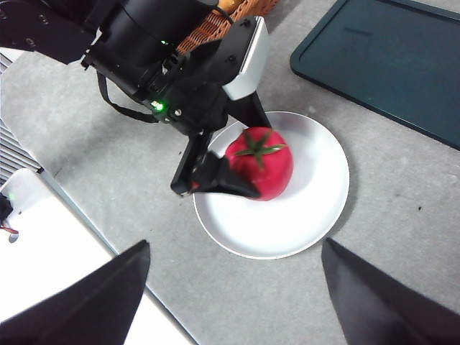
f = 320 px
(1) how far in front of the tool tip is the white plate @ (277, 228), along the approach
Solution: 21.3 centimetres
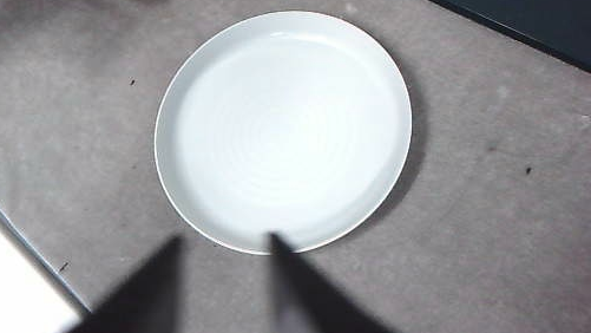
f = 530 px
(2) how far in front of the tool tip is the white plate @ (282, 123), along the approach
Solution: 26.0 centimetres
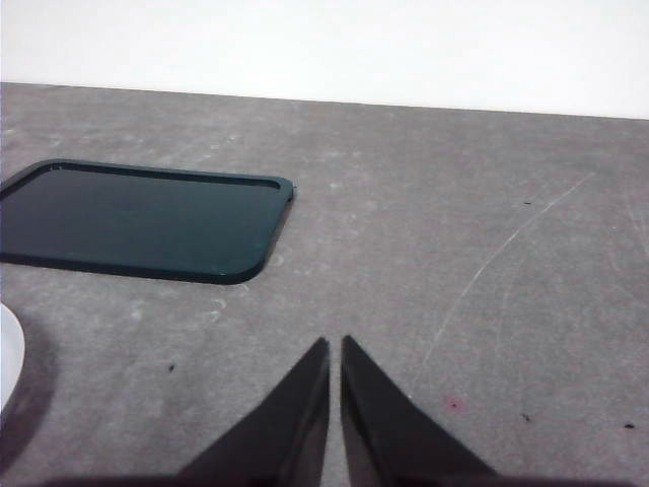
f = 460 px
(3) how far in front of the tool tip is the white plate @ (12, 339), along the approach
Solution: 11.8 centimetres
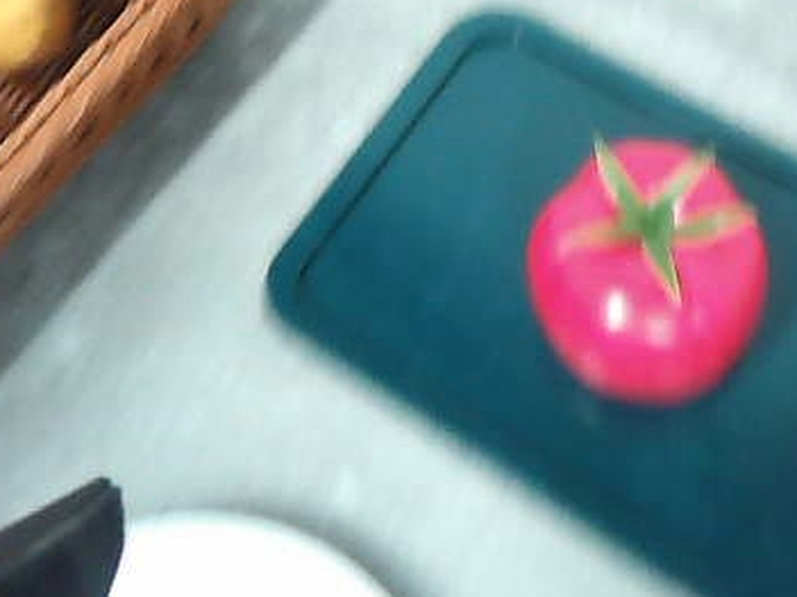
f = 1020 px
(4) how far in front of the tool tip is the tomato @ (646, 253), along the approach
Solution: 18.8 centimetres
